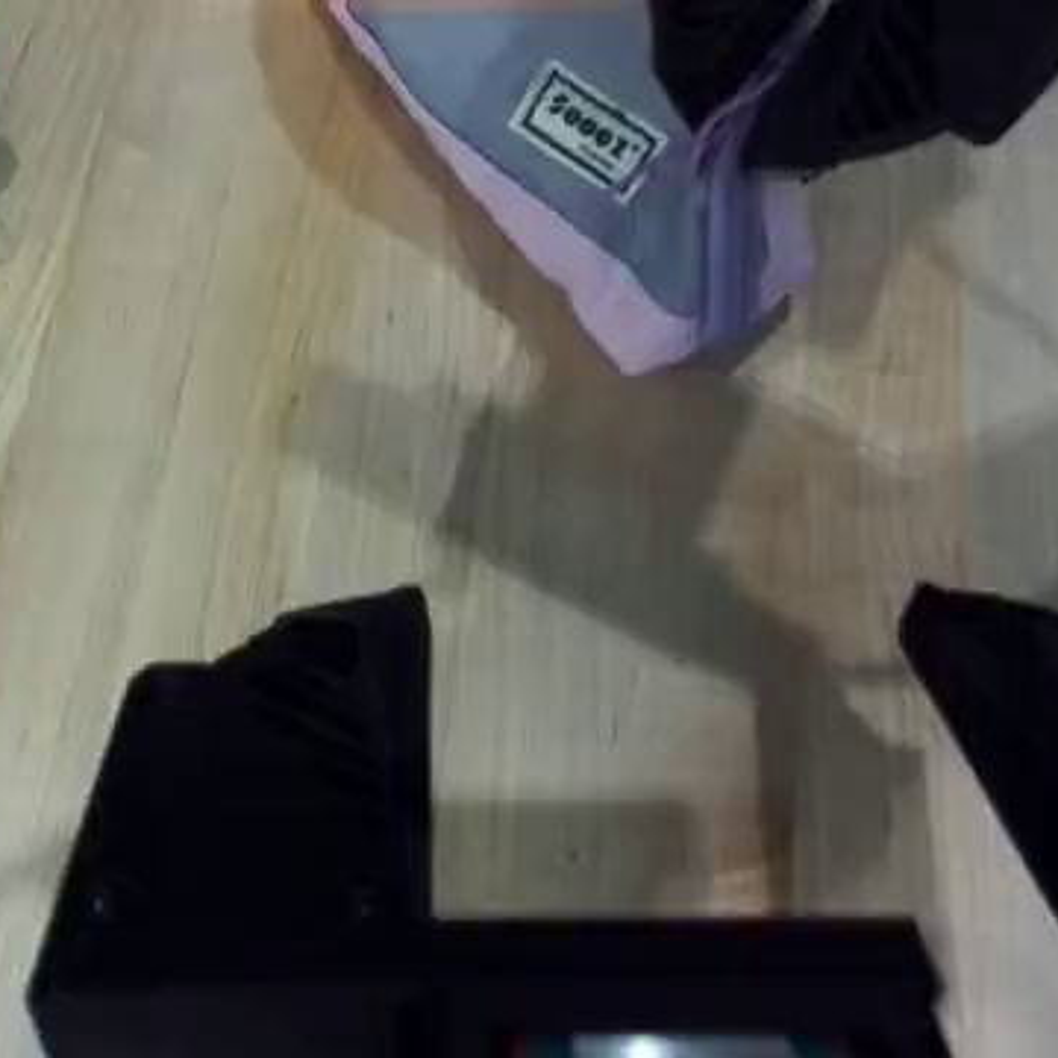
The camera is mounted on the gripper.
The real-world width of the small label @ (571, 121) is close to 1.9 centimeters.
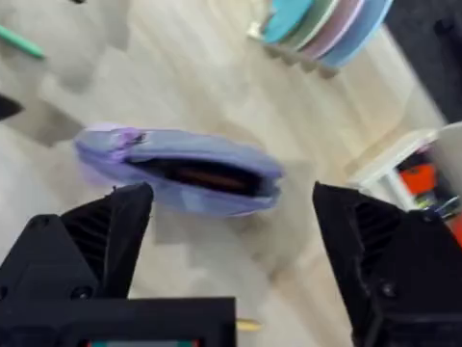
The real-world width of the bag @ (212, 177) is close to 7.8 centimeters.
